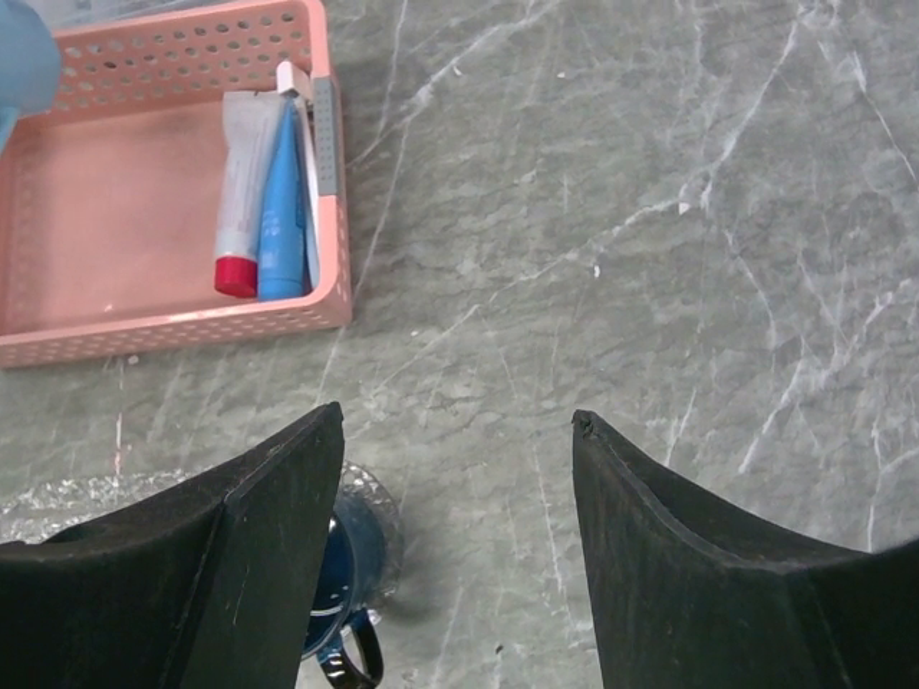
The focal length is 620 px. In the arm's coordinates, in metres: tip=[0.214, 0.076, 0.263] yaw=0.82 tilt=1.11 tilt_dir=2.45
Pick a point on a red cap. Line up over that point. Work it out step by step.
Red cap: pixel (236, 277)
Going straight down, the gripper lands at: (521, 464)
Gap right in the image ≈ -0.183 m
Gap up in the image ≈ 0.120 m
Image right, in the arm's axes = (cos(yaw), sin(yaw)) = (cos(0.82), sin(0.82)) = (0.682, 0.731)
Image up, in the arm's axes = (-sin(yaw), cos(yaw)) = (-0.731, 0.682)
Move = gap right × image right + gap up × image up = -0.183 × (0.682, 0.731) + 0.120 × (-0.731, 0.682) = (-0.213, -0.052) m
New position = tip + move = (0.214, 0.076) + (-0.213, -0.052) = (0.001, 0.024) m
Length of the move = √((-0.213)² + (-0.052)²) = 0.219 m
Already lined up (within 0.02 m)? 0.219 ≥ 0.02, so no
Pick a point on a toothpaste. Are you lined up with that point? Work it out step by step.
Toothpaste: pixel (277, 216)
Going straight down, the gripper lands at: (521, 464)
Gap right in the image ≈ -0.156 m
Gap up in the image ≈ 0.161 m
Image right, in the arm's axes = (cos(yaw), sin(yaw)) = (cos(0.82), sin(0.82)) = (0.682, 0.731)
Image up, in the arm's axes = (-sin(yaw), cos(yaw)) = (-0.731, 0.682)
Move = gap right × image right + gap up × image up = -0.156 × (0.682, 0.731) + 0.161 × (-0.731, 0.682) = (-0.224, -0.004) m
New position = tip + move = (0.214, 0.076) + (-0.224, -0.004) = (-0.010, 0.072) m
Length of the move = √((-0.224)² + (-0.004)²) = 0.224 m
Lined up (within 0.02 m)? 0.224 ≥ 0.02, so no
